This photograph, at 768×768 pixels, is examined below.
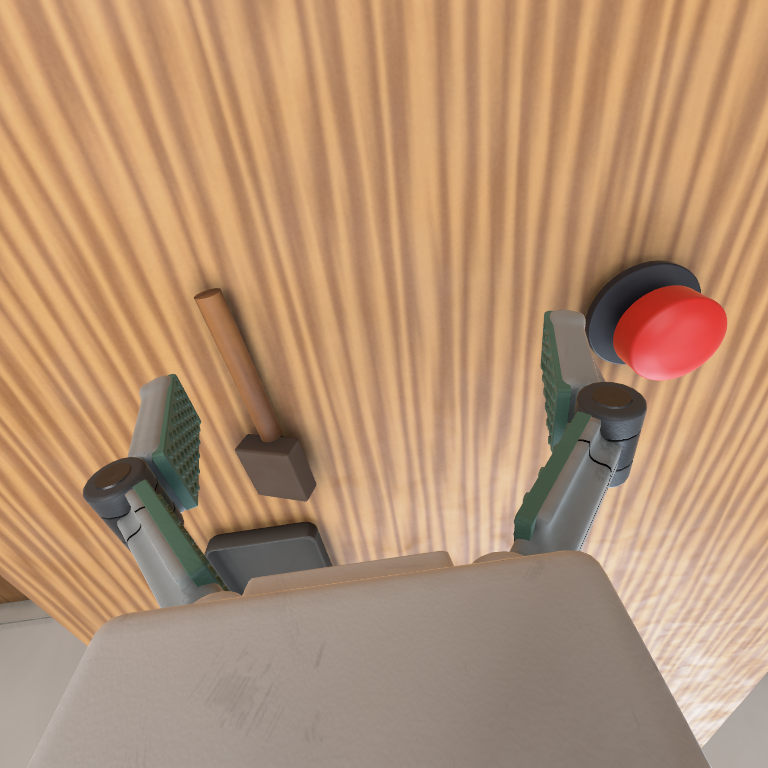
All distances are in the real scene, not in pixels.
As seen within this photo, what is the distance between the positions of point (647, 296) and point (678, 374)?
1.93 inches

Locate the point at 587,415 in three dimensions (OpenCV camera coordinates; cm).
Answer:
(5.1, 0.8, 10.0)

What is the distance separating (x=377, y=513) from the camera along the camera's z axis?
359 mm

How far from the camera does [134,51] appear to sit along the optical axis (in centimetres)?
17.8

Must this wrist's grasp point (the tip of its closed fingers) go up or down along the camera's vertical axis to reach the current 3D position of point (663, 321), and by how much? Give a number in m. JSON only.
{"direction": "up", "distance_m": 0.027}

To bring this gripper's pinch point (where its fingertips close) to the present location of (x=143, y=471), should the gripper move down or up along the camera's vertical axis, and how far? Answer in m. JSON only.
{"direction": "down", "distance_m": 0.030}

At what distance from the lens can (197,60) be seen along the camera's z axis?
0.595 feet

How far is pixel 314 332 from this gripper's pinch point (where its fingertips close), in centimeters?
11.0

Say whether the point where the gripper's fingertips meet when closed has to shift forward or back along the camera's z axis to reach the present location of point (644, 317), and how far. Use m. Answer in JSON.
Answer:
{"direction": "forward", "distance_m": 0.060}

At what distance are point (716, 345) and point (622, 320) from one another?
4.9 cm

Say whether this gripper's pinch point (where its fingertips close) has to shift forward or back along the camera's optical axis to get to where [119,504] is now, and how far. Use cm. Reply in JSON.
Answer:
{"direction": "back", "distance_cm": 5.4}

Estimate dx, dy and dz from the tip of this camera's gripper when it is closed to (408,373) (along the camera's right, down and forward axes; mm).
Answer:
(25, -1, 121)

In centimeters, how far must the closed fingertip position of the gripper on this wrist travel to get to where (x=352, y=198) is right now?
11.0

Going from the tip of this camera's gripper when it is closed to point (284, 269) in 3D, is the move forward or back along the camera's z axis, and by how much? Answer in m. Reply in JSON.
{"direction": "forward", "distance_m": 0.077}

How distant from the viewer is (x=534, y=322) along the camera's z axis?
0.262 meters

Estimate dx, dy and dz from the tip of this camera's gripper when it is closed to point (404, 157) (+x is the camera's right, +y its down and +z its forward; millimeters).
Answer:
(19, -110, 49)

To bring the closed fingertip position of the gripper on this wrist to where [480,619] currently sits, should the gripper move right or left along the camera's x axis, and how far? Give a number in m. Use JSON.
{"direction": "right", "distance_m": 0.021}

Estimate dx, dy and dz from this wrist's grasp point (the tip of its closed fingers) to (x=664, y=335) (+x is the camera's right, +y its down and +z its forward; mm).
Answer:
(158, -20, 57)

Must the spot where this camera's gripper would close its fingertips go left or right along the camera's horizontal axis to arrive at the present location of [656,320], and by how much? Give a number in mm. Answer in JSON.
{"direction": "right", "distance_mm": 153}

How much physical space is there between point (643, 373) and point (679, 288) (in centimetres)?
4.9
